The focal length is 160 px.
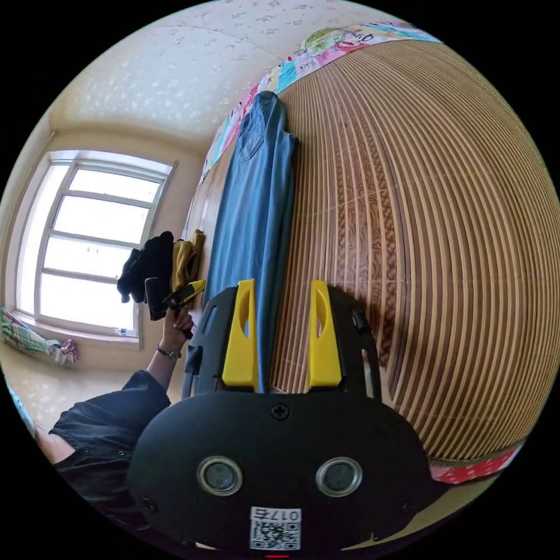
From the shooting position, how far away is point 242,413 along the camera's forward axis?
4.3 centimetres

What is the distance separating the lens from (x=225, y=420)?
0.134 ft

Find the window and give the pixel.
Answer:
(88, 245)

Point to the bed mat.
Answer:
[443,233]

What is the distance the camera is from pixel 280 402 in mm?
46

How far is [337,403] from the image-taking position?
0.045 m

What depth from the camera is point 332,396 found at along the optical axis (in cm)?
4.8

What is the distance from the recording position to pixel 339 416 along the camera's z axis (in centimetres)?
4.1
